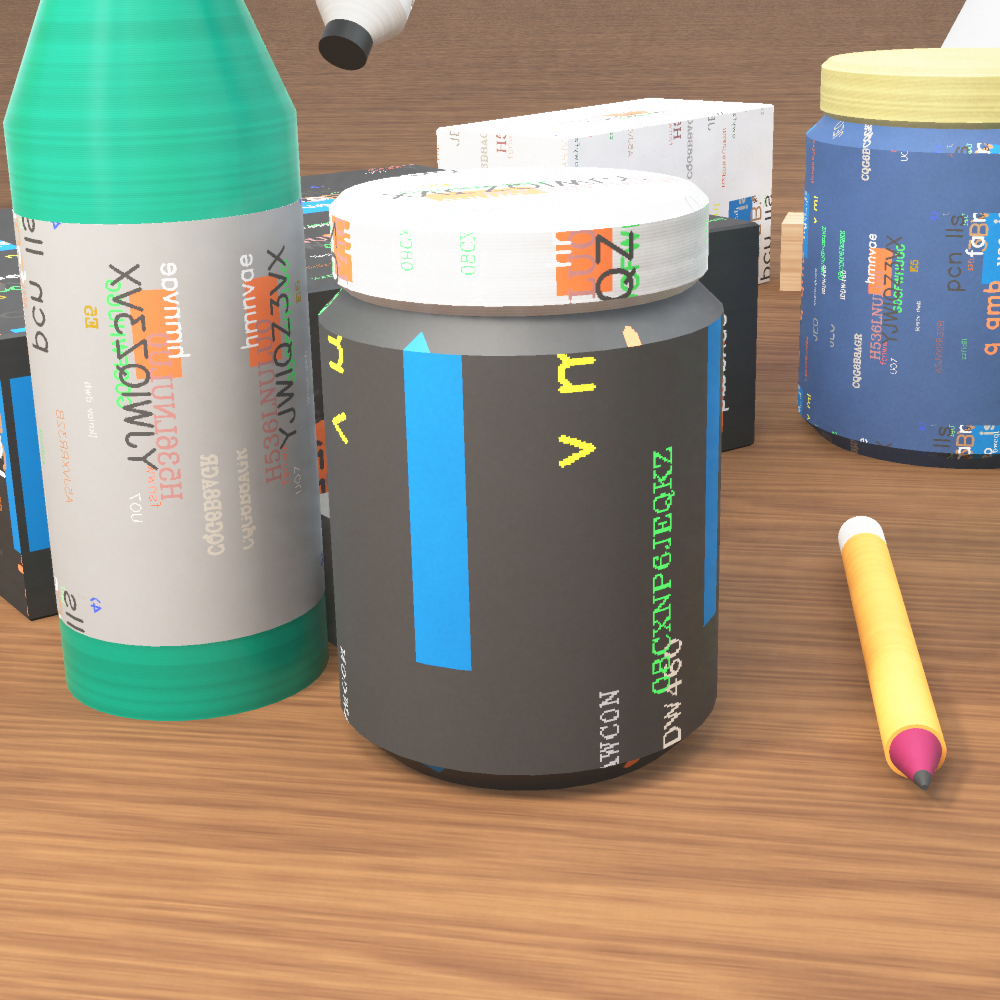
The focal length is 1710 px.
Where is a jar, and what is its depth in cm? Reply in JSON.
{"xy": [524, 470], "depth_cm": 26.2}
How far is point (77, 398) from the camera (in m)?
0.299
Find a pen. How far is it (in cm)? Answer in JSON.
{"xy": [891, 655], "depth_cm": 31.1}
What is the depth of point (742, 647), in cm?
34.1
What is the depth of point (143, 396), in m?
0.295
